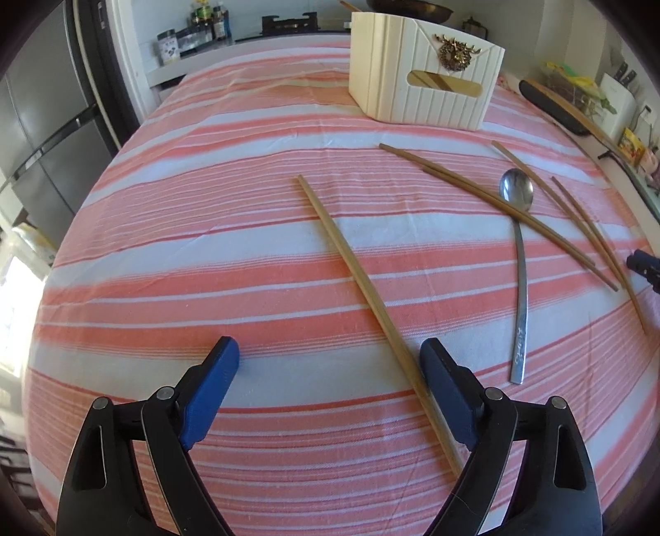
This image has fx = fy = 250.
Input: Distance of the spot at column 130, row 184 from the lens?
Output: 0.188 meters
Input: Could you figure out which of the spot at column 474, row 389 and the spot at column 459, row 191 is farther away?
Output: The spot at column 459, row 191
Input: Determine whether the spot at column 140, row 342 is positioned at a distance of less than 0.23 meters from the camera.
Output: Yes
Input: If I'm looking through this camera, how far away is the spot at column 362, row 349?
Output: 0.114 meters
Input: Looking at this photo, what's the depth of the spot at column 111, row 328?
Output: 0.114 meters
